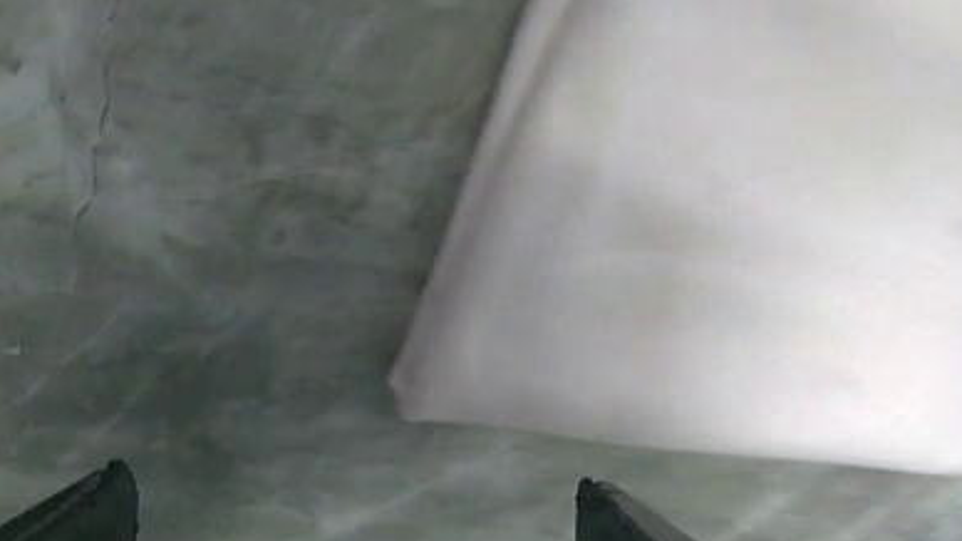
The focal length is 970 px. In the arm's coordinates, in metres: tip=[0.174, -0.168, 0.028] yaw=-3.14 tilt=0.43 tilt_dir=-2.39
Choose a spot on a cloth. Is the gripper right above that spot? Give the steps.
Cloth: pixel (826, 187)
Where the gripper would land: (314, 412)
Gap right in the image: about 0.089 m
Gap up in the image: about 0.035 m
Image right, in the arm's axes = (cos(yaw), sin(yaw)) = (cos(-3.14), sin(-3.14)) = (-1.000, -0.002)
Image up, in the arm's axes = (-sin(yaw), cos(yaw)) = (0.002, -1.000)
Move = gap right * image right + gap up * image up = 0.089 * (-1.000, -0.002) + 0.035 * (0.002, -1.000) = (-0.089, -0.035) m
Target = tip + move = (0.174, -0.168) + (-0.089, -0.035) = (0.085, -0.203) m
Length of the move = sqrt((-0.089)^2 + (-0.035)^2) = 0.096 m
Lined up (within 0.02 m)? 0.096 >= 0.02, so no
